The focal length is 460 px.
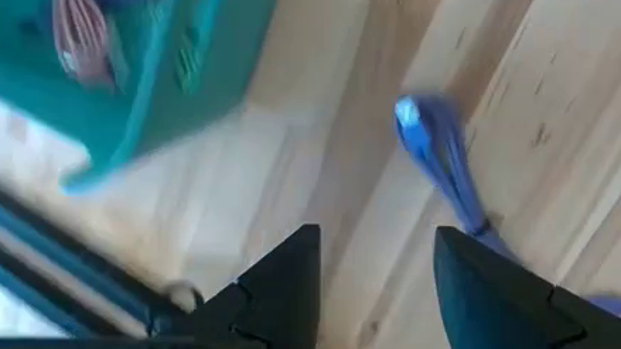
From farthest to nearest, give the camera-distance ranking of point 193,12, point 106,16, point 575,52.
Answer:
1. point 106,16
2. point 575,52
3. point 193,12

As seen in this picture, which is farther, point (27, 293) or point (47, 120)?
point (27, 293)

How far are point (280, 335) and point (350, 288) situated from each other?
23.7cm

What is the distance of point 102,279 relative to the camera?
1.132 ft

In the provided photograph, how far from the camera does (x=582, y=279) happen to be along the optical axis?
0.828 feet

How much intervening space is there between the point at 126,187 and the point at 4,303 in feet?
0.511

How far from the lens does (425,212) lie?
276 mm

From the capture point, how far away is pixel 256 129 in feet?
0.997

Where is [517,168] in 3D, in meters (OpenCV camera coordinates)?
(0.118, -0.003, 0.255)

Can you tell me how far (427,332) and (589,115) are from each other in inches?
6.32

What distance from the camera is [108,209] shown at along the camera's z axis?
1.163 ft

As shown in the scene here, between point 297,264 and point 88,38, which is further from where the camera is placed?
point 88,38

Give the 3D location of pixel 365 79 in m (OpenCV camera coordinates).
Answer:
(0.034, -0.057, 0.275)

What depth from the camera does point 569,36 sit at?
9.28 inches

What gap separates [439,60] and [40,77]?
25.9cm

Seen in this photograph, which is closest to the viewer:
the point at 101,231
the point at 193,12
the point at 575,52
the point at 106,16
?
the point at 193,12

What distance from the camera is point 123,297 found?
341 millimetres

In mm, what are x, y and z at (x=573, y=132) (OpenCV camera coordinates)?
(144, -23, 242)

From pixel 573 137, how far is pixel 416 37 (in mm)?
103

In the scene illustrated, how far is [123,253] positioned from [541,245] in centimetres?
29.3

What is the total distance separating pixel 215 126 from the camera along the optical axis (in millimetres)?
313

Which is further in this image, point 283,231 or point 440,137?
point 283,231

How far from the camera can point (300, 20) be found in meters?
0.282
